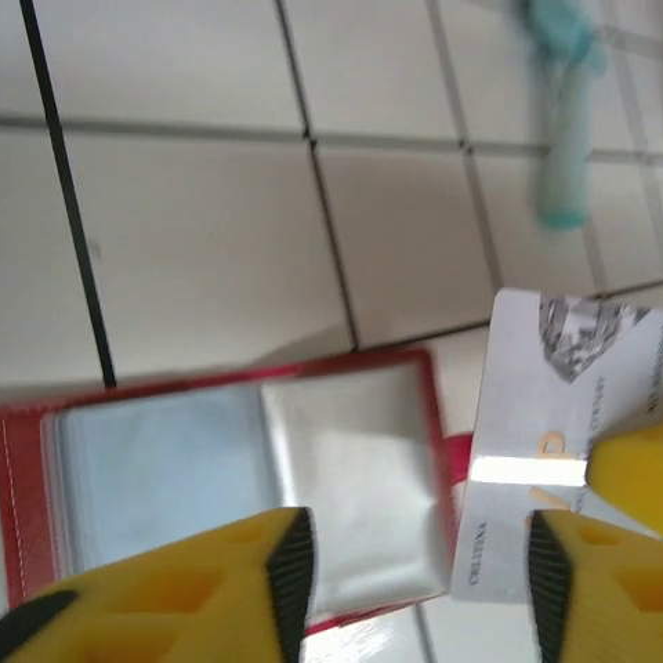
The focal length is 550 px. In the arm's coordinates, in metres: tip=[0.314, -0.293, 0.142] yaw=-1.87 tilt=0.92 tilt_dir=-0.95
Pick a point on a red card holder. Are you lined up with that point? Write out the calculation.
Red card holder: at (209, 470)
Where the gripper would land if lowered straight down: (193, 493)
Gap right in the image ≈ 0.005 m
Gap up in the image ≈ 0.008 m
Image right, in the arm's axes = (cos(yaw), sin(yaw)) = (cos(-1.87), sin(-1.87)) = (-0.295, -0.956)
Image up, in the arm's axes = (-sin(yaw), cos(yaw)) = (0.956, -0.295)
Move = gap right × image right + gap up × image up = 0.005 × (-0.295, -0.956) + 0.008 × (0.956, -0.295) = (0.006, -0.007) m
Goal = tip + move = (0.314, -0.293) + (0.006, -0.007) = (0.320, -0.300) m
Length of the move = √(0.006² + (-0.007)²) = 0.009 m
Lined up (within 0.02 m)? 0.009 < 0.02, so yes
